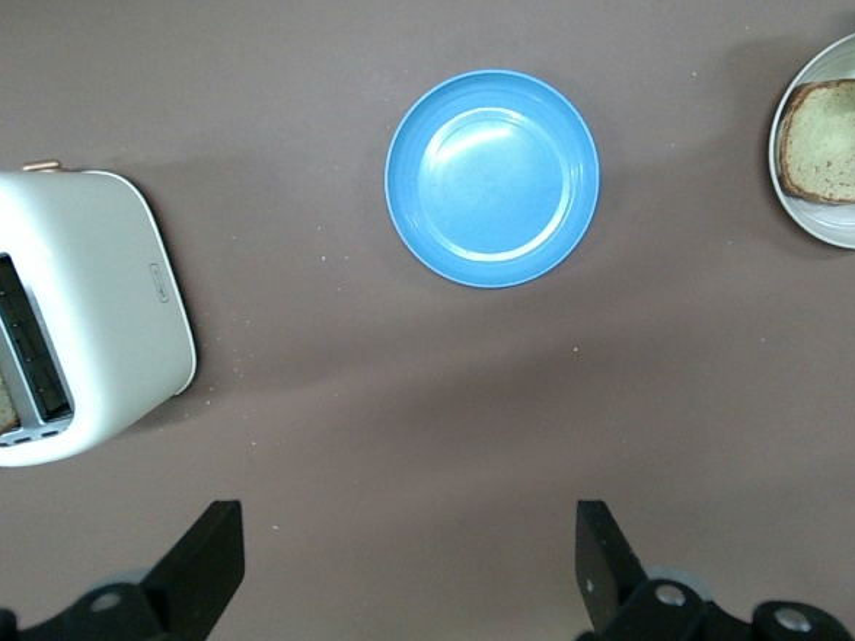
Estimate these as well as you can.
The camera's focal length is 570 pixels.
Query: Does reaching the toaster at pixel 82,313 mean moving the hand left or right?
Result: left
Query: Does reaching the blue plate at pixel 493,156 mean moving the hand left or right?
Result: right
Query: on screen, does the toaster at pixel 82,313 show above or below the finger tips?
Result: above
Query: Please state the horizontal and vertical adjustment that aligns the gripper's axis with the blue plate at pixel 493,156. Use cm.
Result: right by 5.3 and up by 16.2
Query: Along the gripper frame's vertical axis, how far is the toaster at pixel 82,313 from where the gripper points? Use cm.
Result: up by 2.8
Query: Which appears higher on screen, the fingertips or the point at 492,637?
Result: the fingertips
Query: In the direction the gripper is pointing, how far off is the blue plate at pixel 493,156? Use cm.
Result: 38.6
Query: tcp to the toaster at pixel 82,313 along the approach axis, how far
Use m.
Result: 0.255
